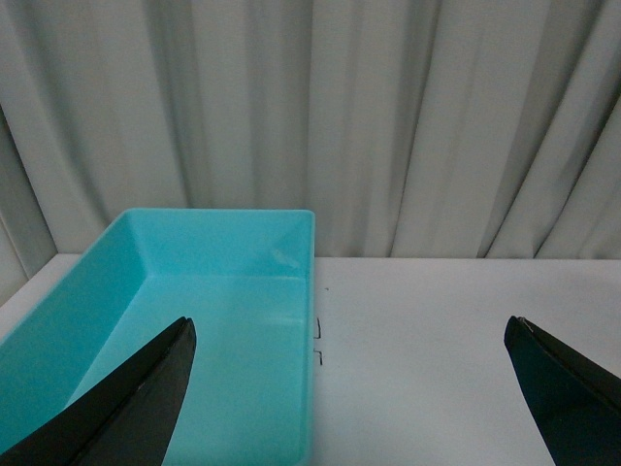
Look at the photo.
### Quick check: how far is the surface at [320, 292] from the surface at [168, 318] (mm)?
About 192 millimeters, straight-line.

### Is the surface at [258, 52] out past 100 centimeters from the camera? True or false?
False.

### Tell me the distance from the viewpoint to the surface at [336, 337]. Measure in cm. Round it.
Depth: 44 centimeters.

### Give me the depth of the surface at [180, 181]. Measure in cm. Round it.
The depth is 50 centimeters.

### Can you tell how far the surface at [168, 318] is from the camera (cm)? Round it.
Looks like 46 centimeters.

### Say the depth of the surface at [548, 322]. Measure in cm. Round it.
That's 47 centimeters.

